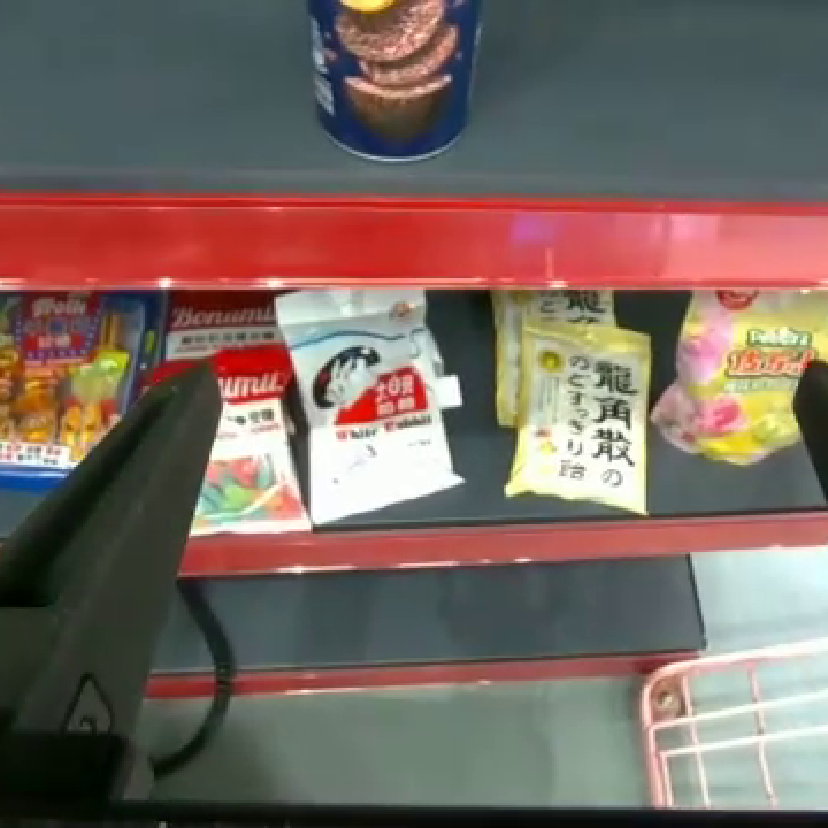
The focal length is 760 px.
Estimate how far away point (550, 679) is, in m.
1.094
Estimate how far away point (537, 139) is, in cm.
33.8
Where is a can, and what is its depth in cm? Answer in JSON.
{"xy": [389, 44], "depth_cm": 27.4}
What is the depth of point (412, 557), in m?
0.712
